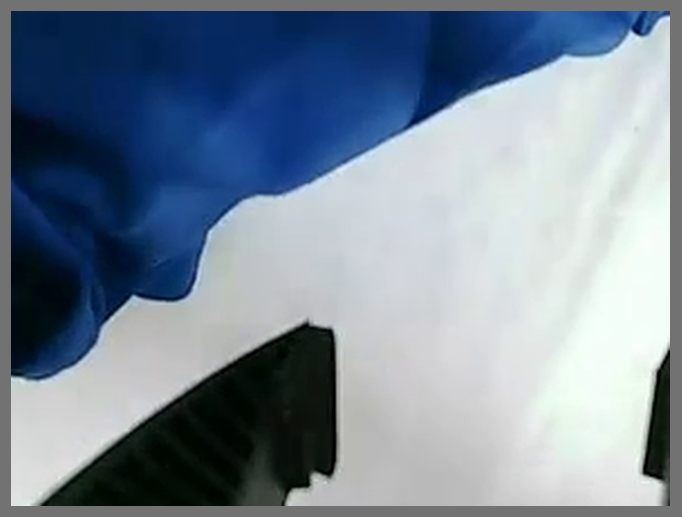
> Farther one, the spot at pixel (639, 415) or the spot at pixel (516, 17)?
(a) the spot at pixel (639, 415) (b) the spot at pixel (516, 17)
a
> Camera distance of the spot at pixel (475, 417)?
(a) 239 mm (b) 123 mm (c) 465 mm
a
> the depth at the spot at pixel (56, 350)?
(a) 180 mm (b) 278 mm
a
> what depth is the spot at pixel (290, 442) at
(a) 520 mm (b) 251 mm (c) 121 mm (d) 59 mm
c
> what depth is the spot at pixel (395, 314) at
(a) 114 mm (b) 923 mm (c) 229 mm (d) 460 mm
c
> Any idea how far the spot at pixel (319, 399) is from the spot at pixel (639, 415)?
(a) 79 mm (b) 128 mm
b
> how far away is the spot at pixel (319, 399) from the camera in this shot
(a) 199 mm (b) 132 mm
b
